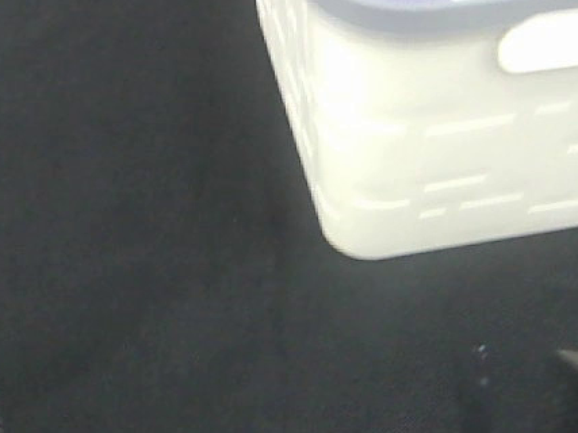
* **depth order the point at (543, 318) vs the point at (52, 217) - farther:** the point at (52, 217)
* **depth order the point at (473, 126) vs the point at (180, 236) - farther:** the point at (180, 236)
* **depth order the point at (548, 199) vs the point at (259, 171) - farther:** the point at (259, 171)
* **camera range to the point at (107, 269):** 43.7 cm
